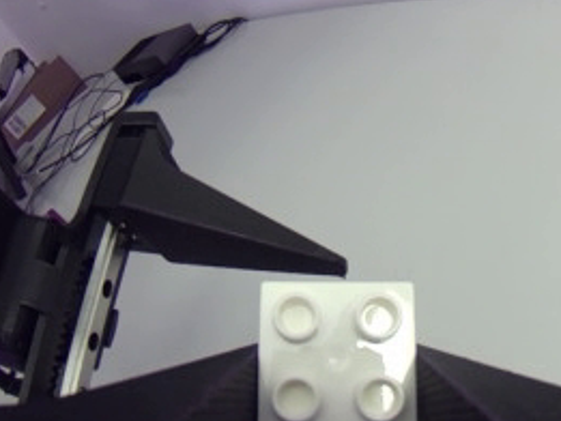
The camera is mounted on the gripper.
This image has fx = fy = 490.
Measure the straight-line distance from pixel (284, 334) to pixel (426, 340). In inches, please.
9.7 in.
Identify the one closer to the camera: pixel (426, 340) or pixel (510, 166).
Pixel (426, 340).
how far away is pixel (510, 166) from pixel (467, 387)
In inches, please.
13.6 in.
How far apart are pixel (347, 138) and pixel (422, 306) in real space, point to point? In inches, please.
9.1 in.
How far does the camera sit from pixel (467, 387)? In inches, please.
2.7 in.
